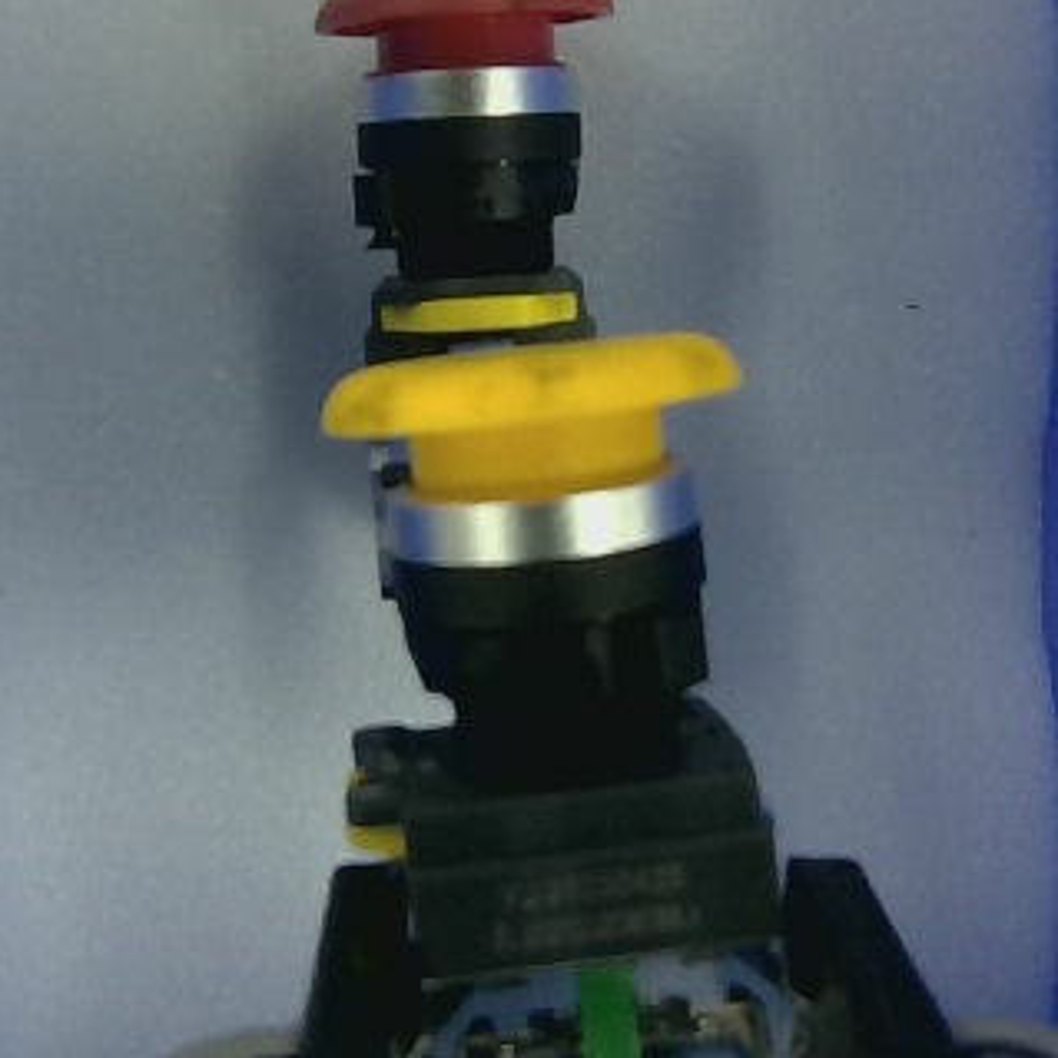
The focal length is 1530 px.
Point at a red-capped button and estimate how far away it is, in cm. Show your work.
Pixel: (479, 14)
Edge pixels: (316, 27), (604, 13)
Apparent span = sqrt((604 - 316)**2 + (27 - 13)**2) = 288 px
Physical span ~ 3.8 cm
Depth = focal length * physical span / apparent span = 1530 * 3.8 / 288 = 20.2 cm
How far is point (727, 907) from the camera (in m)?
0.138
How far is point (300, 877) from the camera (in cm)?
24.7
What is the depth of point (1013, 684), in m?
0.240
